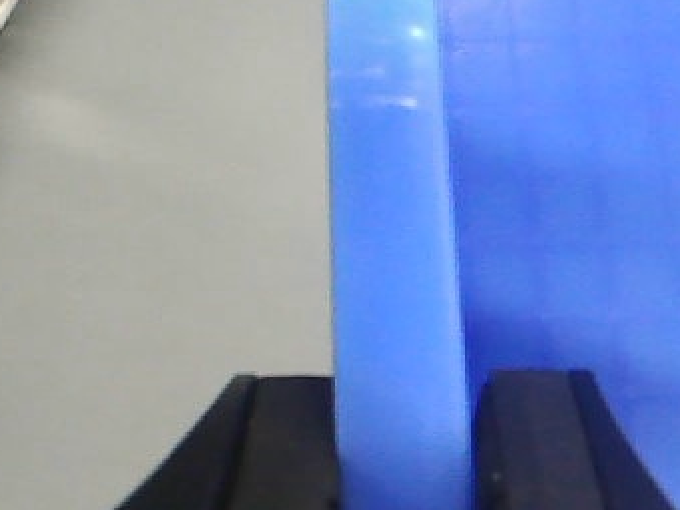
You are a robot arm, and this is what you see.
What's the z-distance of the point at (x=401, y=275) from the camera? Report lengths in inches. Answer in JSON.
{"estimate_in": 4.3}
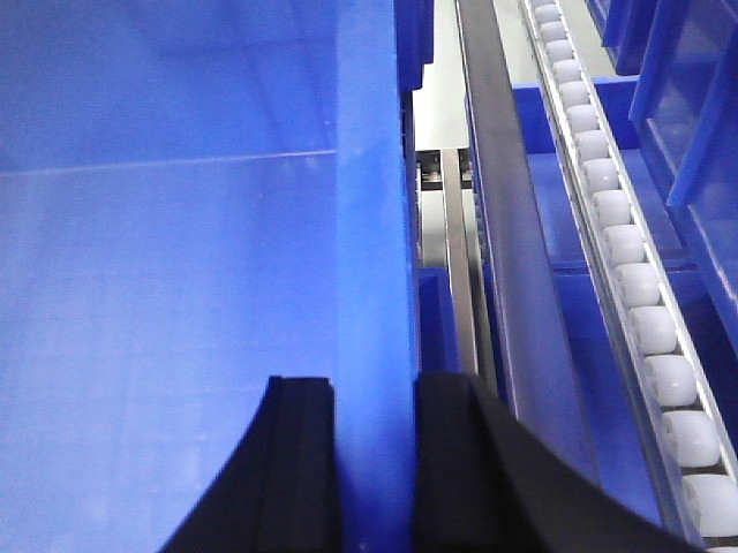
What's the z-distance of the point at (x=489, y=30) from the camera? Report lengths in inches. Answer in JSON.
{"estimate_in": 21.3}
